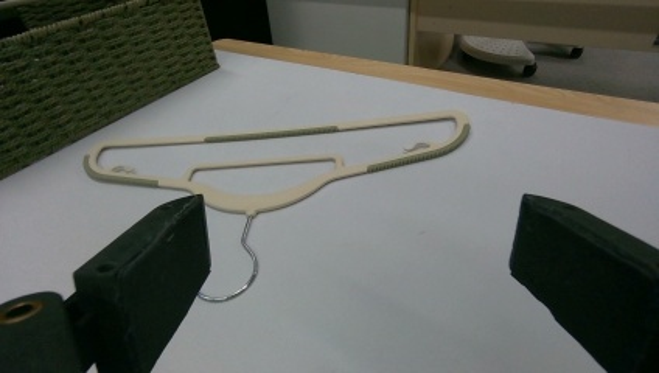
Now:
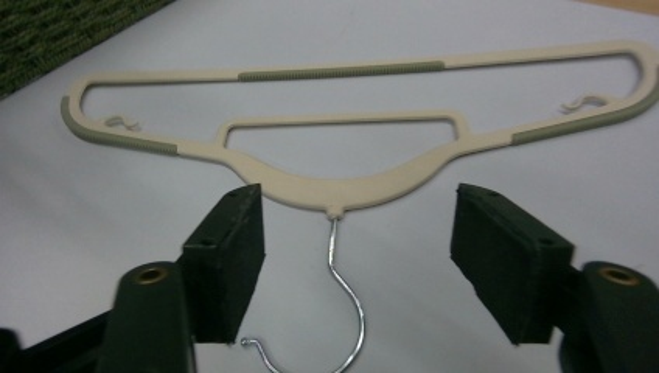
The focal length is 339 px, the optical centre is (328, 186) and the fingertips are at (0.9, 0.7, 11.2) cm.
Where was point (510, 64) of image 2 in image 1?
[380, 126]
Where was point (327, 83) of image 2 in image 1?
[262, 141]
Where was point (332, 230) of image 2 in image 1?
[247, 223]
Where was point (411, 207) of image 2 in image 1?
[299, 209]
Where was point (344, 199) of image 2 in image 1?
[256, 206]
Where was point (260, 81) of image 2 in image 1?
[218, 142]
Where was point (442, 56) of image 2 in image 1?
[338, 123]
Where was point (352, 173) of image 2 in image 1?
[266, 192]
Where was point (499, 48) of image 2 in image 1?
[376, 117]
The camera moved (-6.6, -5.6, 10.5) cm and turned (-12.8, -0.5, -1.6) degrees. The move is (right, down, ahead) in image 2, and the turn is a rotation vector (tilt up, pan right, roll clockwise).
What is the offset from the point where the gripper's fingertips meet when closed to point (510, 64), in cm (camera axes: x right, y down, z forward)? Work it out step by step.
Match in image 1: (380, 126)
Lens distortion: small
Without the rotation = (380, 126) rotated by (12.8, 0.5, 1.6) degrees = (390, 45)
Shift in x = 390 - 510 = -120 px
Pixels from centre = 390 - 328 = 62 px
Depth = (focal length * move right - pixels from centre * move ahead) / shift = (339 * (-6.6) - 62 * 10.5) / (-120) = (-2237.4 - 651) / (-120) = -2888.4 / (-120) = 24.1 cm
Right of the camera = (x - centre x) * depth / focal length = (510 - 328) * 24.1 / 339 = 12.9 cm
Down from the camera = (y - centre y) * depth / focal length = (64 - 186) * 24.1 / 339 = -8.7 cm
Offset = (right, down, depth) - fingertips = (12.9, -8.7, 24.1) - (0.9, 0.7, 11.2) = (12.0, -9.4, 12.9) cm
Would closing now pinch that exact spot? no
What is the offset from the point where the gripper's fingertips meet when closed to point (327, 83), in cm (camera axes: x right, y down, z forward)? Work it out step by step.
Match in image 1: (262, 141)
Lens distortion: small
Without the rotation = (262, 141) rotated by (12.8, 0.5, 1.6) degrees = (264, 58)
Shift in x = 264 - 327 = -63 px
Pixels from centre = 264 - 328 = -64 px
Depth = (focal length * move right - pixels from centre * move ahead) / shift = (339 * (-6.6) - (-64) * 10.5) / (-63) = (-2237.4 - (-672)) / (-63) = -1565.4 / (-63) = 24.8 cm
Right of the camera = (x - centre x) * depth / focal length = (327 - 328) * 24.8 / 339 = -0.1 cm
Down from the camera = (y - centre y) * depth / focal length = (83 - 186) * 24.8 / 339 = -7.5 cm
Offset = (right, down, depth) - fingertips = (-0.1, -7.5, 24.8) - (0.9, 0.7, 11.2) = (-1.0, -8.2, 13.6) cm
Would closing now pinch that exact spot? no
